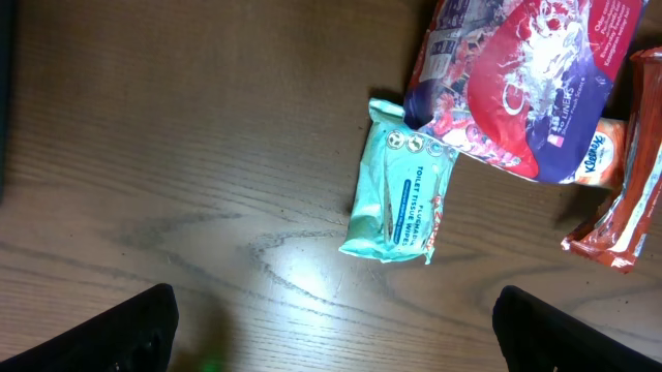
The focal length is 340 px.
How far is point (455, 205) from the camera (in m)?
0.291
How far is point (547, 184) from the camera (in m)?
0.290
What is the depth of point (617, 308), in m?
0.328
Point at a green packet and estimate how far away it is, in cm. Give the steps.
Position in the image: (408, 161)
Endpoints: (359, 176), (444, 194)
Size in the image = sqrt((444 - 359)^2 + (194 - 176)^2) = 87 px
Physical size: about 6.5 cm
Distance = focal length * physical size / size in the image = 340 * 6.5 / 87 = 25.4 cm
